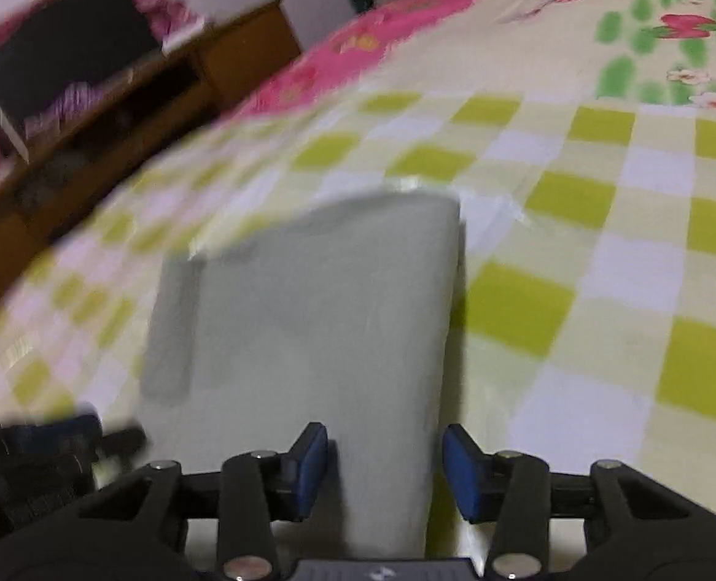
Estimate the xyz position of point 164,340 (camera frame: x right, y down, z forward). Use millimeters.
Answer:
(-119, 29, 263)

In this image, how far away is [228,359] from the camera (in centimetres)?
24.3

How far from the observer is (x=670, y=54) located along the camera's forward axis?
0.410 m

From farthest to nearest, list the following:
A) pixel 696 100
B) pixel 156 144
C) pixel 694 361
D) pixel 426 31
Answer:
pixel 156 144, pixel 426 31, pixel 696 100, pixel 694 361

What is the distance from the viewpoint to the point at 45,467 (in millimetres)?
140

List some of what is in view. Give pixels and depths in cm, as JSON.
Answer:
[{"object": "cover", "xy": [695, 49], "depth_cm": 40.0}, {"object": "pants", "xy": [320, 331], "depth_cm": 20.3}]

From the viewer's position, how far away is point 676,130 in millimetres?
298

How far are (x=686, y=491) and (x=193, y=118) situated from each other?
132.8cm

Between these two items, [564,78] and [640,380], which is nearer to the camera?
[640,380]

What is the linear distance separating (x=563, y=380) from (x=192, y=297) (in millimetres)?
221

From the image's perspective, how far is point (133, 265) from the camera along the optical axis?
18.72 inches

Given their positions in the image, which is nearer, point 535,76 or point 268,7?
point 535,76

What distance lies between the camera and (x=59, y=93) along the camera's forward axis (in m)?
1.091

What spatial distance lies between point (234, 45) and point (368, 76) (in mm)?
806

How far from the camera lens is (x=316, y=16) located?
1942 millimetres

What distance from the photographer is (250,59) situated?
4.066 ft

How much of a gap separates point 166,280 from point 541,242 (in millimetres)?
241

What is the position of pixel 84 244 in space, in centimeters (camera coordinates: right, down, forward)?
(-40.6, -7.5, 59.4)
